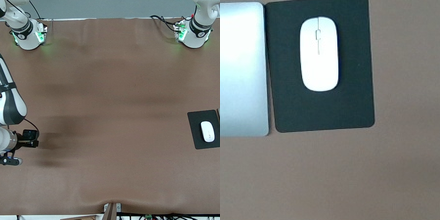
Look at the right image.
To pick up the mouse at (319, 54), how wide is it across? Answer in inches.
2.3 in
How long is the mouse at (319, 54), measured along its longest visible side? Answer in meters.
0.115 m
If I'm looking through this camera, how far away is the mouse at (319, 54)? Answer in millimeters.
594 mm
